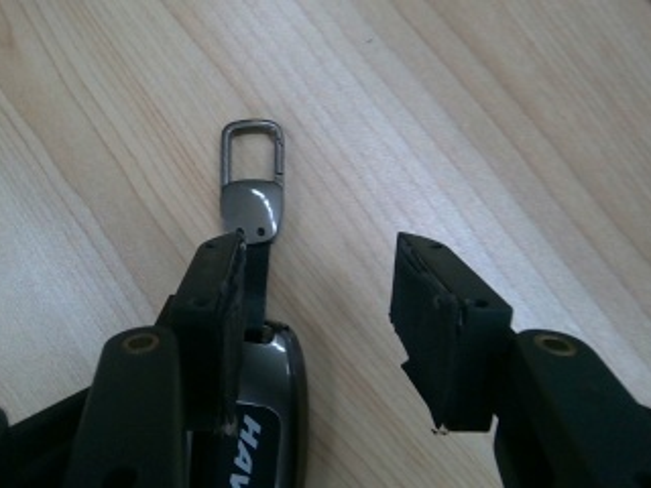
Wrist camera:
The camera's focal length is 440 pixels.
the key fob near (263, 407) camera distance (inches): 5.0
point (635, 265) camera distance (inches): 6.1
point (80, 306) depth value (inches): 5.7
